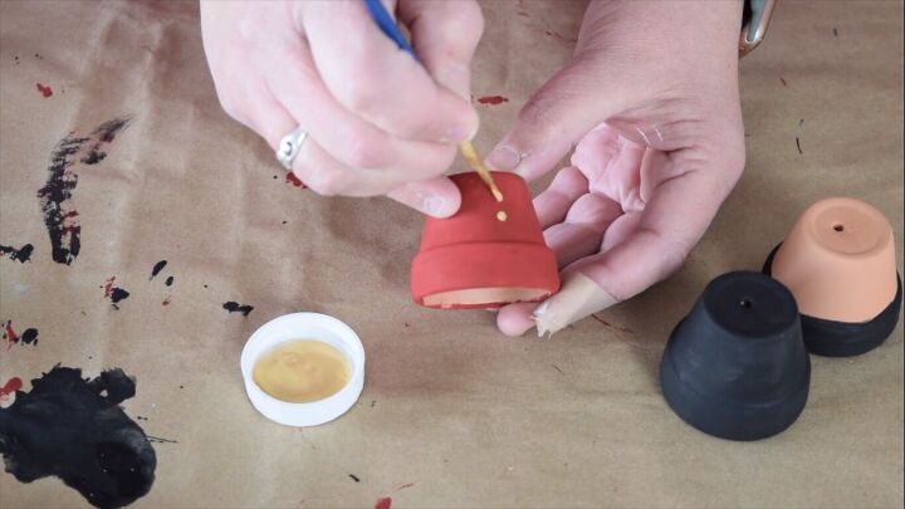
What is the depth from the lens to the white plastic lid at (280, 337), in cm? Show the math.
Edge pixels: (239, 367), (365, 367)
Real span across the line of sight ~ 4.7 cm
Apparent span = 365 - 239 = 126 px
Focal length ~ 1640 px
Depth = focal length * real span / apparent span = 1640 * 4.7 / 126 = 61.2 cm
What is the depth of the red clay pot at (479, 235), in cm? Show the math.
Edge pixels: (410, 266), (558, 266)
Real span across the line of sight ~ 5.2 cm
Apparent span = 558 - 410 = 148 px
Depth = focal length * real span / apparent span = 1640 * 5.2 / 148 = 57.6 cm
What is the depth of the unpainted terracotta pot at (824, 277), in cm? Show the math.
Edge pixels: (832, 197), (832, 357)
Real span across the line of sight ~ 5.9 cm
Apparent span = 357 - 197 = 160 px
Depth = focal length * real span / apparent span = 1640 * 5.9 / 160 = 60.5 cm
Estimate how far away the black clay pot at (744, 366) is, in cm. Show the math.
Edge pixels: (741, 270), (741, 441)
Real span across the line of sight ~ 6.1 cm
Apparent span = 441 - 270 = 171 px
Depth = focal length * real span / apparent span = 1640 * 6.1 / 171 = 58.5 cm
